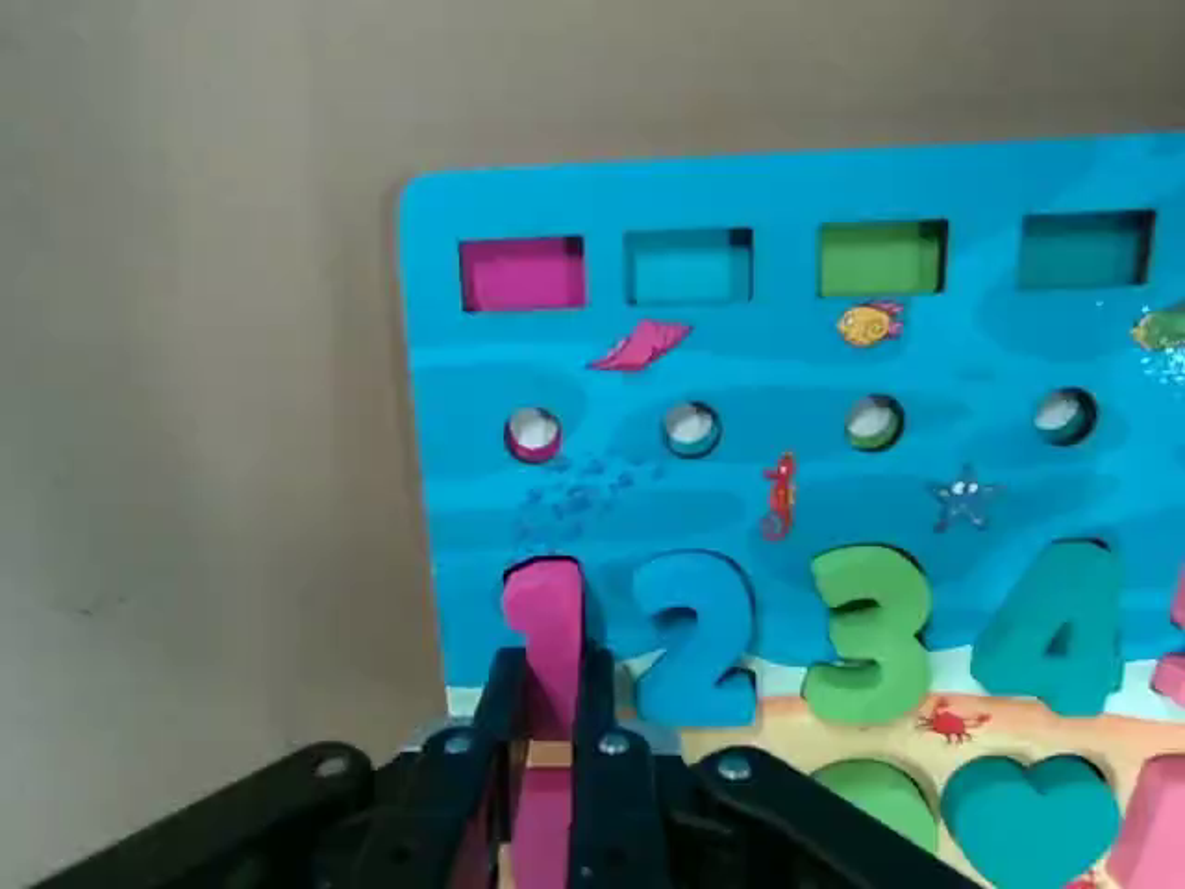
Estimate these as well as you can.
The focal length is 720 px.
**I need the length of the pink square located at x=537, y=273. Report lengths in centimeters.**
2.4 centimetres.

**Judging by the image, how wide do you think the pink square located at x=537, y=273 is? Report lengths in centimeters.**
1.4 centimetres.

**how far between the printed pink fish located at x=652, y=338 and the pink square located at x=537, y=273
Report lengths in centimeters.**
2.7 centimetres.

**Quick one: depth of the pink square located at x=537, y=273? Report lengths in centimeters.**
14.8 centimetres.

